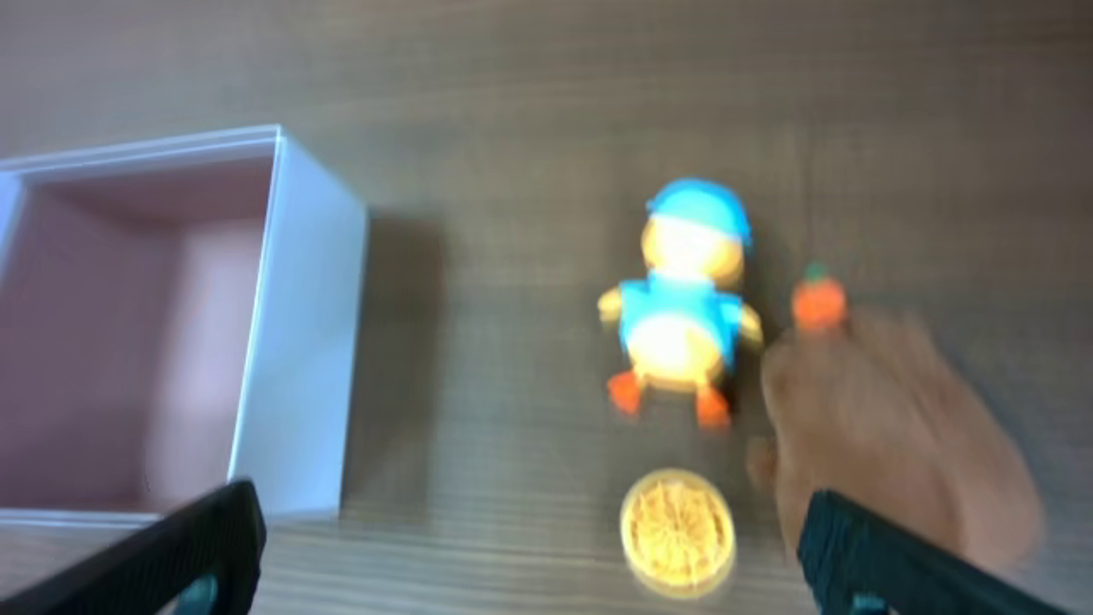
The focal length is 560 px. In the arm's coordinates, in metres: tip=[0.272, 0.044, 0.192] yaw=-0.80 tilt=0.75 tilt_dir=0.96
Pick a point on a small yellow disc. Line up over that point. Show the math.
Small yellow disc: at (677, 518)
Spot straight below the gripper: (611, 491)
Offset right in the picture ≈ 0.031 m
Offset up in the picture ≈ -0.011 m
Picture right, in the arm's axes = (cos(yaw), sin(yaw)) = (cos(-0.80), sin(-0.80)) = (0.697, -0.717)
Picture up, in the arm's axes = (-sin(yaw), cos(yaw)) = (0.717, 0.697)
Move = offset right × picture right + offset up × picture up = 0.031 × (0.697, -0.717) + (-0.011) × (0.717, 0.697) = (0.014, -0.030) m
Target = tip + move = (0.272, 0.044) + (0.014, -0.030) = (0.286, 0.014) m
Distance to move = √(0.014² + (-0.030)²) = 0.033 m
Lined up to begin with (within 0.02 m)? 0.033 ≥ 0.02, so no
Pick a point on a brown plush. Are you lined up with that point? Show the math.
Brown plush: at (890, 436)
Spot straight below the gripper: (611, 491)
Offset right in the picture ≈ 0.107 m
Offset up in the picture ≈ 0.021 m
Picture right, in the arm's axes = (cos(yaw), sin(yaw)) = (cos(-0.80), sin(-0.80)) = (0.697, -0.717)
Picture up, in the arm's axes = (-sin(yaw), cos(yaw)) = (0.717, 0.697)
Move = offset right × picture right + offset up × picture up = 0.107 × (0.697, -0.717) + 0.021 × (0.717, 0.697) = (0.090, -0.062) m
Target = tip + move = (0.272, 0.044) + (0.090, -0.062) = (0.362, -0.018) m
Distance to move = √(0.090² + (-0.062)²) = 0.109 m
Lined up (within 0.02 m)? 0.109 ≥ 0.02, so no
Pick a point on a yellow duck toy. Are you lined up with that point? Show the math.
Yellow duck toy: at (680, 318)
Spot straight below the gripper: (611, 491)
Offset right in the picture ≈ 0.037 m
Offset up in the picture ≈ 0.078 m
Picture right, in the arm's axes = (cos(yaw), sin(yaw)) = (cos(-0.80), sin(-0.80)) = (0.697, -0.717)
Picture up, in the arm's axes = (-sin(yaw), cos(yaw)) = (0.717, 0.697)
Move = offset right × picture right + offset up × picture up = 0.037 × (0.697, -0.717) + 0.078 × (0.717, 0.697) = (0.082, 0.028) m
Target = tip + move = (0.272, 0.044) + (0.082, 0.028) = (0.354, 0.072) m
Distance to move = √(0.082² + 0.028²) = 0.087 m
Lined up (within 0.02 m)? 0.087 ≥ 0.02, so no
